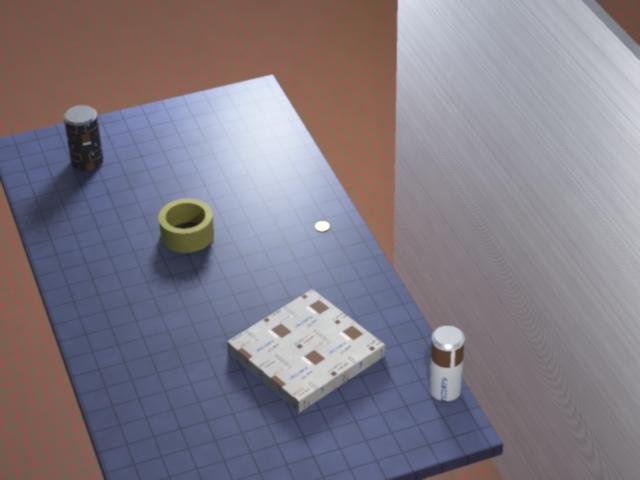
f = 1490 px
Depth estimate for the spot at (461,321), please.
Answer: 3.38 meters
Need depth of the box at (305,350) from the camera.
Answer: 2.56 meters
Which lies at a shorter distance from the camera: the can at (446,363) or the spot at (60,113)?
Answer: the can at (446,363)
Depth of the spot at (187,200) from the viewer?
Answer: 2.84 meters
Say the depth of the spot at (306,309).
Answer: 2.64 meters
